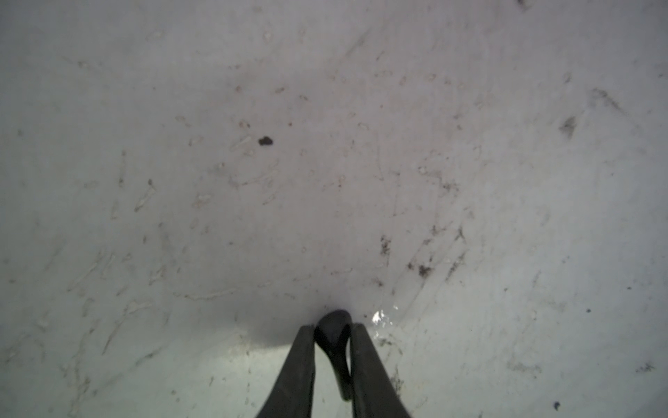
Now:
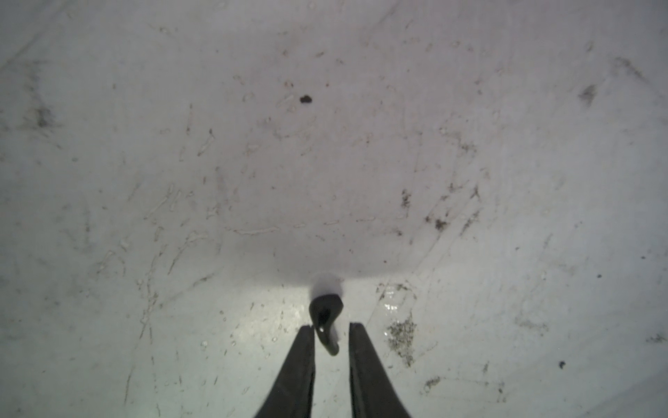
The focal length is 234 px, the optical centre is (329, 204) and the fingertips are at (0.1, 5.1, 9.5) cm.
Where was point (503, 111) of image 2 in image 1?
[484, 147]
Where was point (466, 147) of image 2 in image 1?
[447, 186]
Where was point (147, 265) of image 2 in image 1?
[74, 346]
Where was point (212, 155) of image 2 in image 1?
[153, 209]
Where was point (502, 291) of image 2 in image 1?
[492, 335]
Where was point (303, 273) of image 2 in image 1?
[271, 338]
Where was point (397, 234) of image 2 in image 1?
[378, 285]
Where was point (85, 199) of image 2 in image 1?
out of view
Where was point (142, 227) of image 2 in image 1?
[65, 301]
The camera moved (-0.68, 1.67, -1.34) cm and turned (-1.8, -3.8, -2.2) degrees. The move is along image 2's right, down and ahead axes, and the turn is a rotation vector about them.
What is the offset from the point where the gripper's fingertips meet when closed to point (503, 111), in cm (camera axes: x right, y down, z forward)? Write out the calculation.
Same point in image 1: (484, 147)
Lens distortion: small, but non-square pixels can throw off triangulation
Depth ≈ 10.7 cm
Right of the camera ≈ 8.0 cm
Down from the camera ≈ -4.0 cm
Offset = (right, down, depth) - fingertips = (8.0, -4.0, 10.7) - (0.1, 5.1, 9.5) = (7.9, -9.1, 1.2) cm
Between the fingers? no
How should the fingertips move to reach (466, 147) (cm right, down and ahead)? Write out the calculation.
Same point in image 1: (447, 186)
Lens distortion: small
Corrected for the turn = (447, 186) rotated by (1.8, 3.8, 2.2) degrees = (468, 183)
Shift in y = 183 - 147 = 36 px
Pixels from centre = 183 - 204 = -21 px
Depth = (focal length · move down - pixels from centre · move ahead) / shift = (234 · 1.67 - (-21) · (-1.34)) / 36 = (390.78 - 28.14) / 36 = 362.64 / 36 = 10.1 cm
Right of the camera ≈ 5.9 cm
Down from the camera ≈ -2.3 cm
Offset = (right, down, depth) - fingertips = (5.9, -2.3, 10.1) - (0.1, 5.1, 9.5) = (5.8, -7.4, 0.6) cm
Between the fingers? no
